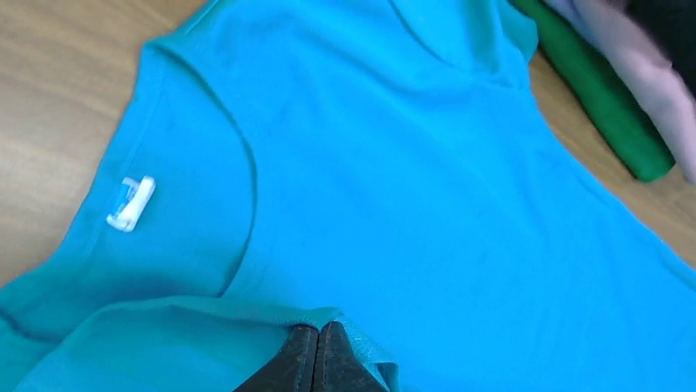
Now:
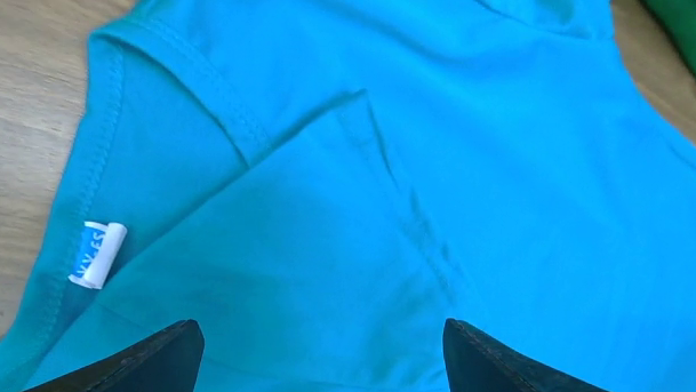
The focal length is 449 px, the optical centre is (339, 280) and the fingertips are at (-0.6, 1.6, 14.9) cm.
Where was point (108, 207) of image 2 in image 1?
[141, 171]
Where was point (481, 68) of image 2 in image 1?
[431, 101]
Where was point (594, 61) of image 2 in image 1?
[516, 105]
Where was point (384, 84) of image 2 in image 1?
[357, 107]
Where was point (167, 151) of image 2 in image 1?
[190, 135]
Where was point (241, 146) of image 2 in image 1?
[248, 138]
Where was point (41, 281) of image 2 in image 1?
[86, 216]
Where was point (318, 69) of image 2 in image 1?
[308, 90]
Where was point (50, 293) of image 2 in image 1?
[93, 225]
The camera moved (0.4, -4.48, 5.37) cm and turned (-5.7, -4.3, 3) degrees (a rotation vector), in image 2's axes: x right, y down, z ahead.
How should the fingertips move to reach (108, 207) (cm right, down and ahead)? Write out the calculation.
Match in image 1: (141, 171)
Lens distortion: small
With the camera's turn undone = (141, 171) rotated by (5.7, 4.3, -3) degrees = (169, 136)
Disparity in y = 136 − 207 = -71 px
Pixels from centre = 136 − 280 = -144 px
Depth = (focal length × move down − pixels from centre × move ahead) / disparity = (449 × (-4.48) − (-144) × 5.37) / (-71) = (-2011.52 − (-773.28)) / (-71) = -1238.24 / (-71) = 17.4 cm
Right of the camera = (x − centre x) × depth / focal length = (108 − 339) × 17.4 / 449 = -9.0 cm
Down from the camera = (y − centre y) × depth / focal length = (207 − 280) × 17.4 / 449 = -2.8 cm
Offset = (right, down, depth) − fingertips = (-9.0, -2.8, 17.4) − (-0.6, 1.6, 14.9) = (-8.4, -4.4, 2.5) cm
Between the fingers? no
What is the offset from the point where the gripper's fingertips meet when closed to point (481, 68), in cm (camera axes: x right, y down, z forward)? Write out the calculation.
Match in image 1: (431, 101)
Lens distortion: small
With the camera's turn undone = (431, 101) rotated by (5.7, 4.3, -3) degrees = (461, 37)
Disparity in y = 37 − 68 = -31 px
Pixels from centre = 37 − 280 = -243 px
Depth = (focal length × move down − pixels from centre × move ahead) / disparity = (449 × (-4.48) − (-243) × 5.37) / (-31) = (-2011.52 − (-1304.91)) / (-31) = -706.61 / (-31) = 22.8 cm
Right of the camera ≈ 7.4 cm
Down from the camera ≈ -11.0 cm
Offset = (right, down, depth) − fingertips = (7.4, -11.0, 22.8) − (-0.6, 1.6, 14.9) = (8.0, -12.6, 7.9) cm
Between the fingers? no
